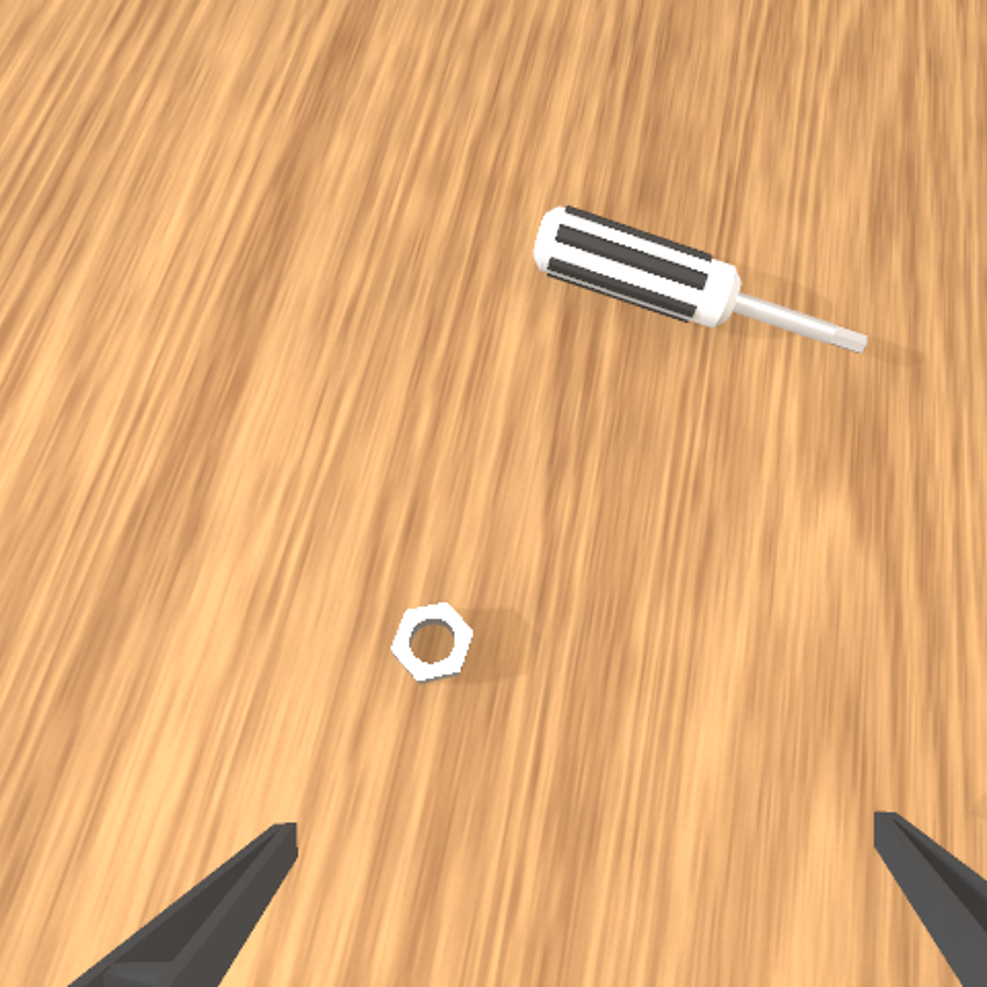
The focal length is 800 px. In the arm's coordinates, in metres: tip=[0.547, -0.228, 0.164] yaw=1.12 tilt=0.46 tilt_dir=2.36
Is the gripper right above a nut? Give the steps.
Nut: pixel (414, 626)
Where the gripper would land: (533, 810)
Offset right in the picture ≈ -0.029 m
Offset up in the picture ≈ 0.041 m
Picture right, in the arm's axes = (cos(yaw), sin(yaw)) = (cos(1.12), sin(1.12)) = (0.436, 0.900)
Picture up, in the arm's axes = (-sin(yaw), cos(yaw)) = (-0.900, 0.436)
Move = offset right × picture right + offset up × picture up = -0.029 × (0.436, 0.900) + 0.041 × (-0.900, 0.436) = (-0.050, -0.008) m
New position = tip + move = (0.547, -0.228) + (-0.050, -0.008) = (0.497, -0.236) m
Length of the move = √((-0.050)² + (-0.008)²) = 0.051 m
Lined up (within 0.02 m)? 0.051 ≥ 0.02, so no
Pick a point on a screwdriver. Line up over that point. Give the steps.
Screwdriver: pixel (663, 276)
Where the gripper would land: (533, 810)
Offset right in the picture ≈ 0.031 m
Offset up in the picture ≈ 0.134 m
Picture right, in the arm's axes = (cos(yaw), sin(yaw)) = (cos(1.12), sin(1.12)) = (0.436, 0.900)
Picture up, in the arm's axes = (-sin(yaw), cos(yaw)) = (-0.900, 0.436)
Move = offset right × picture right + offset up × picture up = 0.031 × (0.436, 0.900) + 0.134 × (-0.900, 0.436) = (-0.107, 0.086) m
New position = tip + move = (0.547, -0.228) + (-0.107, 0.086) = (0.440, -0.142) m
Length of the move = √((-0.107)² + 0.086²) = 0.137 m
Lined up before the move (within 0.02 m)? 0.137 ≥ 0.02, so no
